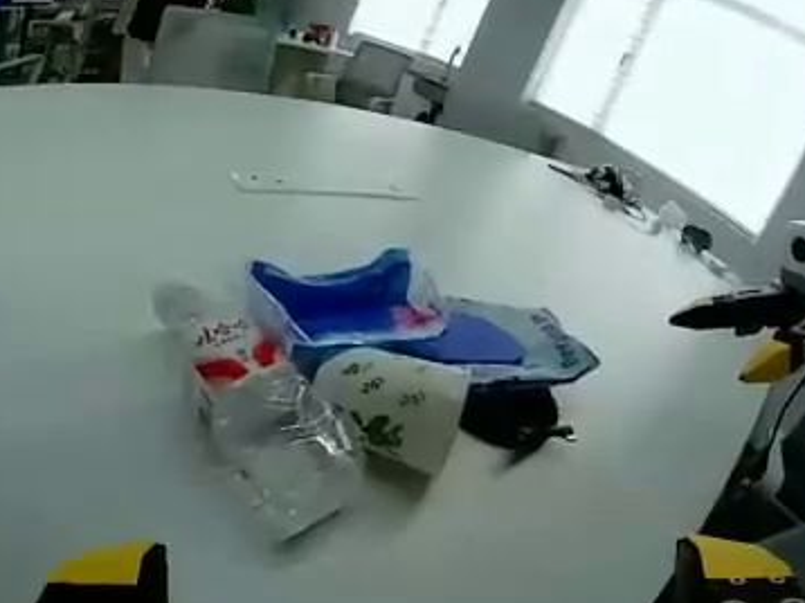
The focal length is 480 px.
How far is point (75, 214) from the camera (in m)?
0.351
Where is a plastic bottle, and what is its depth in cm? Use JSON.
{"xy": [284, 439], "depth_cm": 21.4}
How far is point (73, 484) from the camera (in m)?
0.182
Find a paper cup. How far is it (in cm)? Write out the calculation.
Position in the image: (403, 401)
Edge pixels: (374, 453), (398, 357)
Size in pixels = sqrt((398 - 374)**2 + (453 - 357)**2) = 99 px
Physical size ~ 5.5 cm
Depth = focal length * physical size / size in pixels = 480 * 5.5 / 99 = 26.7 cm
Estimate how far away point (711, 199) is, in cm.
210.5
